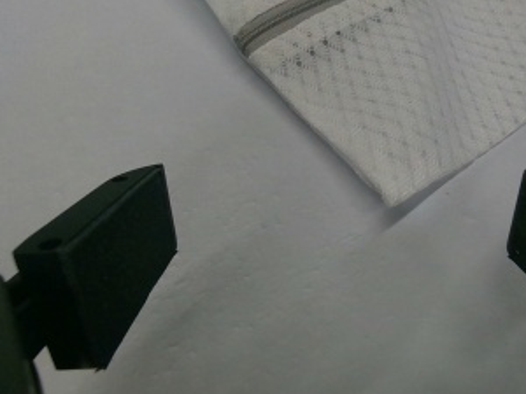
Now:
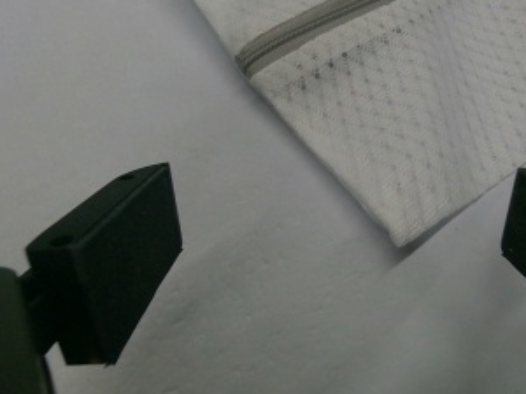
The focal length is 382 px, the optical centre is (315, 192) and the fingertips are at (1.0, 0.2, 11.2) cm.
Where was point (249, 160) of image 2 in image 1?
[248, 132]
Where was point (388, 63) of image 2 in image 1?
[380, 40]
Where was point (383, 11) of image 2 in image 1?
out of view
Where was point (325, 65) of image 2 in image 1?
[319, 43]
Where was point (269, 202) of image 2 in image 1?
[266, 170]
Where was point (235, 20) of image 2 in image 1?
[234, 2]
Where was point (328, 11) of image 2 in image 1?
out of view
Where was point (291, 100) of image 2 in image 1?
[287, 76]
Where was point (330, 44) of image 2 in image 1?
[324, 23]
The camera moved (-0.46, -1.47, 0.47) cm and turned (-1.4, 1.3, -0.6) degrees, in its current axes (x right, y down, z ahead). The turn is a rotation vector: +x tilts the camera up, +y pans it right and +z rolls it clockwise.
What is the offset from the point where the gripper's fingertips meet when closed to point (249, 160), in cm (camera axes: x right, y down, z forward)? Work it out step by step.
Same point in image 1: (248, 132)
Lens distortion: small
Without the rotation = (248, 132) rotated by (1.4, -1.3, 0.6) degrees = (239, 121)
Disparity in y = 121 - 160 = -39 px
Pixels from centre = 121 - 192 = -71 px
Depth = (focal length * move down - pixels from centre * move ahead) / disparity = (382 * (-1.47) - (-71) * 0.47) / (-39) = (-561.54 - (-33.37)) / (-39) = -528.17 / (-39) = 13.5 cm
Right of the camera = (x - centre x) * depth / focal length = (249 - 315) * 13.5 / 382 = -2.3 cm
Down from the camera = (y - centre y) * depth / focal length = (160 - 192) * 13.5 / 382 = -1.1 cm
Offset = (right, down, depth) - fingertips = (-2.3, -1.1, 13.5) - (1.0, 0.2, 11.2) = (-3.3, -1.3, 2.3) cm
Is that point where the fingertips would close? no
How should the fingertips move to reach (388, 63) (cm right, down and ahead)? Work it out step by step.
Same point in image 1: (380, 40)
Lens distortion: small
Without the rotation = (380, 40) rotated by (1.4, -1.3, 0.6) degrees = (373, 30)
Disparity in y = 30 - 63 = -33 px
Pixels from centre = 30 - 192 = -162 px
Depth = (focal length * move down - pixels from centre * move ahead) / disparity = (382 * (-1.47) - (-162) * 0.47) / (-33) = (-561.54 - (-76.14)) / (-33) = -485.4 / (-33) = 14.7 cm
Right of the camera = (x - centre x) * depth / focal length = (388 - 315) * 14.7 / 382 = 2.8 cm
Down from the camera = (y - centre y) * depth / focal length = (63 - 192) * 14.7 / 382 = -5.0 cm
Offset = (right, down, depth) - fingertips = (2.8, -5.0, 14.7) - (1.0, 0.2, 11.2) = (1.8, -5.2, 3.5) cm
Is that point where the fingertips would close? no
